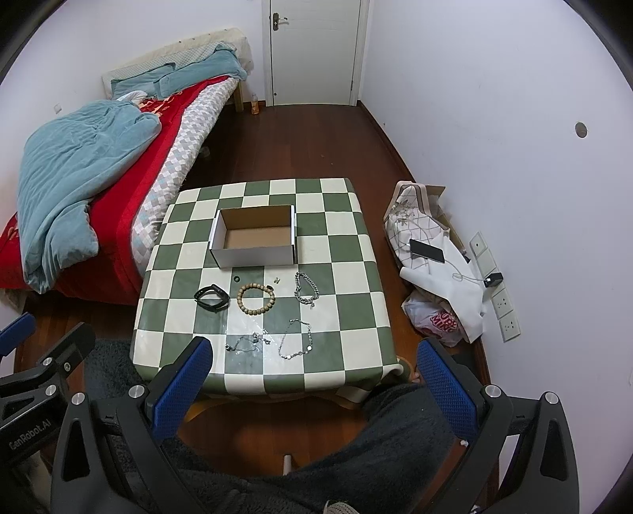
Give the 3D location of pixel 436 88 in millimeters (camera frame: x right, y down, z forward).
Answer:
(611, -908, 864)

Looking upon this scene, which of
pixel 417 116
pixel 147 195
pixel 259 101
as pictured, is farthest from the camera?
pixel 259 101

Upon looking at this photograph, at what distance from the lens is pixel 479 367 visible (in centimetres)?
77.8

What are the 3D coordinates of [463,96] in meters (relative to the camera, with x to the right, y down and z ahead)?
(0.637, -0.739, 0.701)

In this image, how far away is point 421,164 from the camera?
1.20 meters

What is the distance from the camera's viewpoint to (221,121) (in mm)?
1853

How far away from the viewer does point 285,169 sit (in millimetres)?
1426

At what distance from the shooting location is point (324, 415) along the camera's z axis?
72.6 cm

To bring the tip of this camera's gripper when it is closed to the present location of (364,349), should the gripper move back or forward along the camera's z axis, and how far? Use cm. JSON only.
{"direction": "forward", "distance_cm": 31.4}

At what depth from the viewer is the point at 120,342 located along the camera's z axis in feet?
1.31

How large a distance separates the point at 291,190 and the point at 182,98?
1254 millimetres

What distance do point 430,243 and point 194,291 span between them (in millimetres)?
853

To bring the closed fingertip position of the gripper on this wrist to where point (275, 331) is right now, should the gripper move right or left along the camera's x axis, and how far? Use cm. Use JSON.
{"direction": "left", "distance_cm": 7.7}

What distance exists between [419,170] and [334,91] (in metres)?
1.46

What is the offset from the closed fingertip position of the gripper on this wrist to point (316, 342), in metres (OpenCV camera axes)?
(0.002, 0.103, 0.318)

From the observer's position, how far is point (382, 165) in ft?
4.96

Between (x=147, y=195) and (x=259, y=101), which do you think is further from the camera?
(x=259, y=101)

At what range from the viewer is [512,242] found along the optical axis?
0.63m

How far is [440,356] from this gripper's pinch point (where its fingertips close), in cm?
6.6

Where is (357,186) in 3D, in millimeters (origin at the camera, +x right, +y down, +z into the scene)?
(248, -488, 1366)

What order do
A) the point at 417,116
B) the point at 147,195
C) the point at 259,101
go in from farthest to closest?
the point at 259,101 > the point at 417,116 > the point at 147,195

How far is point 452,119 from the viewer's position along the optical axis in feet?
2.73

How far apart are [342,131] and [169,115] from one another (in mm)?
1324

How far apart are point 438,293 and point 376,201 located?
744 millimetres

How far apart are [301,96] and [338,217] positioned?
82.37 inches

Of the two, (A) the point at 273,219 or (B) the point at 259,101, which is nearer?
(A) the point at 273,219

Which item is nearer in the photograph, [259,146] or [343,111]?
[259,146]
